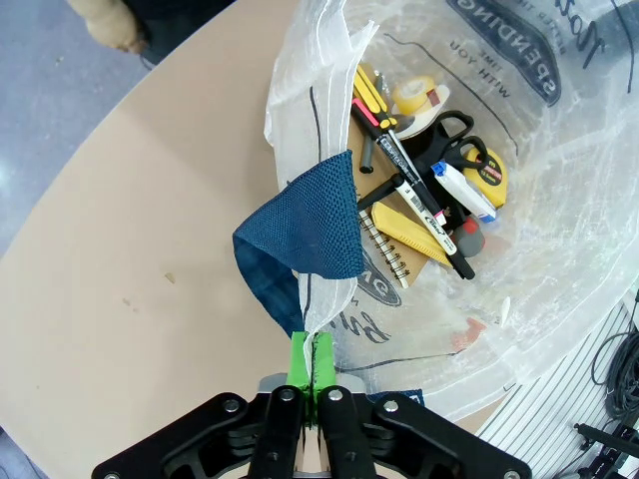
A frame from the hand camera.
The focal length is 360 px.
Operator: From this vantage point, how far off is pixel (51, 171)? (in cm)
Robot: 116.0 centimeters
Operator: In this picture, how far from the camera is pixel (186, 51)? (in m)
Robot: 0.359 meters
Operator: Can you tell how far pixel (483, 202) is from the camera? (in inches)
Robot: 13.6 inches
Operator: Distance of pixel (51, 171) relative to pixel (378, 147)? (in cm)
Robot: 143.8 centimeters
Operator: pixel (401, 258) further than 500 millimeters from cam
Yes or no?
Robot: no
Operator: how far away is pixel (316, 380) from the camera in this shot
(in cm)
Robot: 11.4 centimeters
